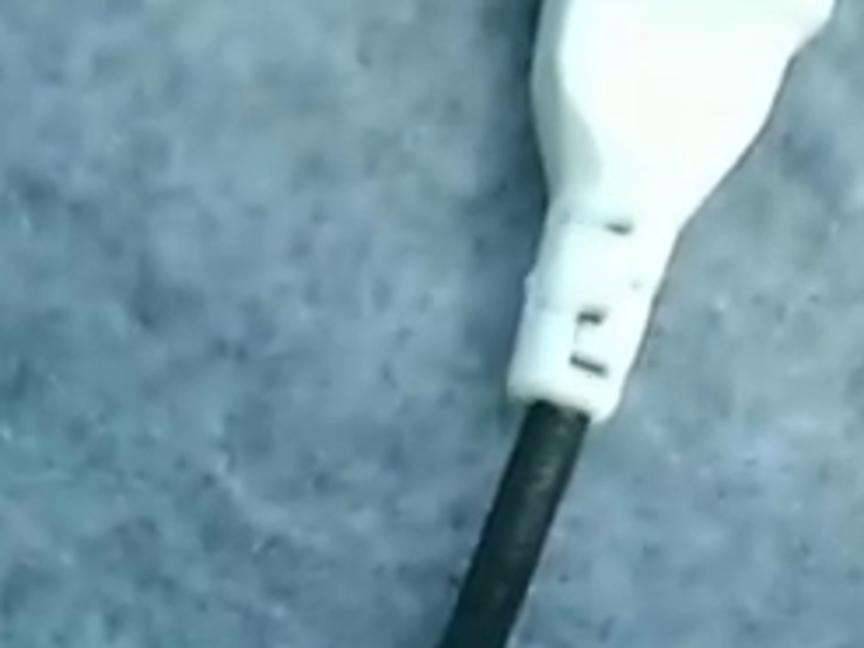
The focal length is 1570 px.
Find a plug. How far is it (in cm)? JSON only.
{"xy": [673, 26], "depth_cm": 12.3}
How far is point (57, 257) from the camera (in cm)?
12.8
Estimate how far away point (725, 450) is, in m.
0.14
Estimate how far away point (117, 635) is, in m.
0.13
